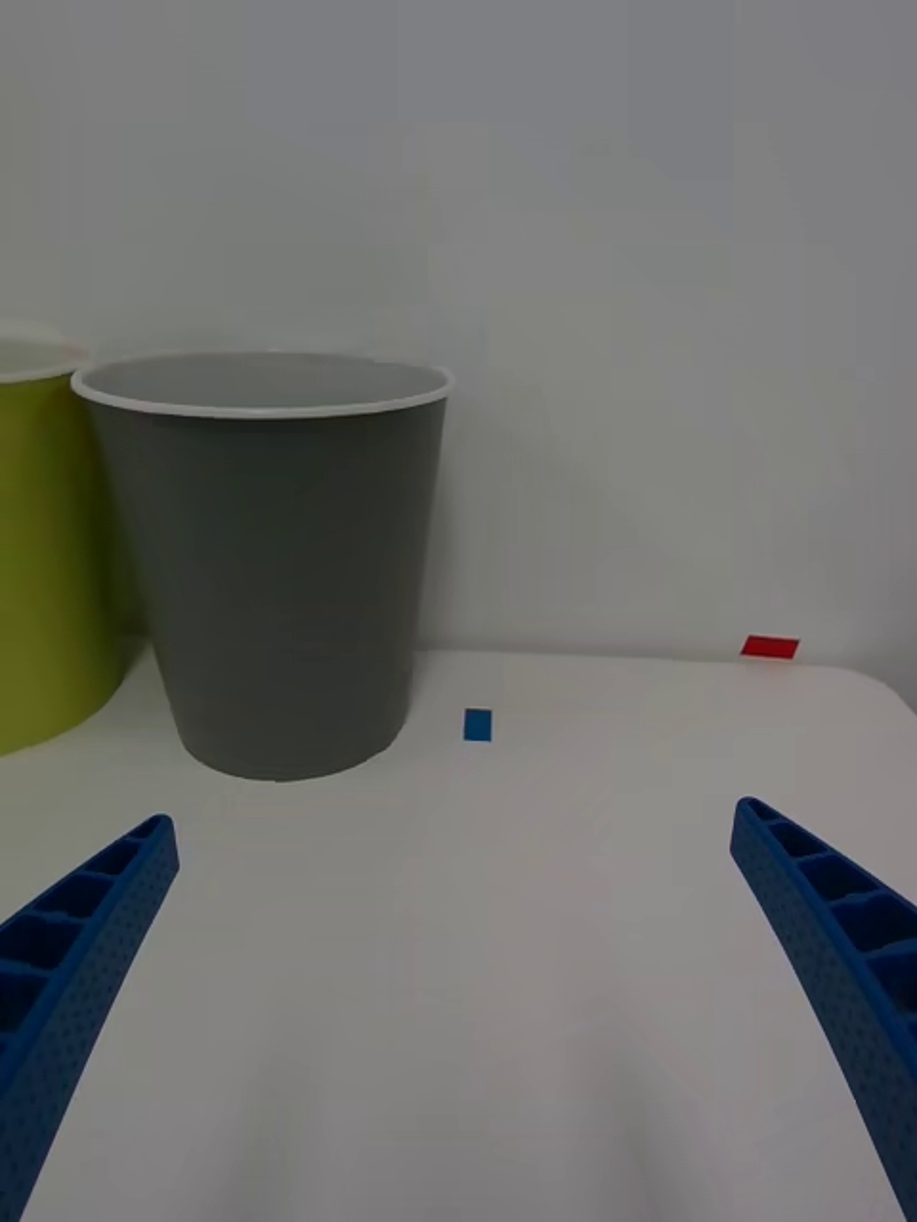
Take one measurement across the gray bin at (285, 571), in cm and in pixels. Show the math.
Actual size ~ 28.0 cm
Opposite edges: (248, 778), (262, 351)
Size in pixels = sqrt((262 - 248)**2 + (778 - 351)**2) = 427 px
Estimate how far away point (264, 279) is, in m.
0.489
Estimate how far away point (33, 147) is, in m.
0.454
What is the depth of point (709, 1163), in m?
0.276
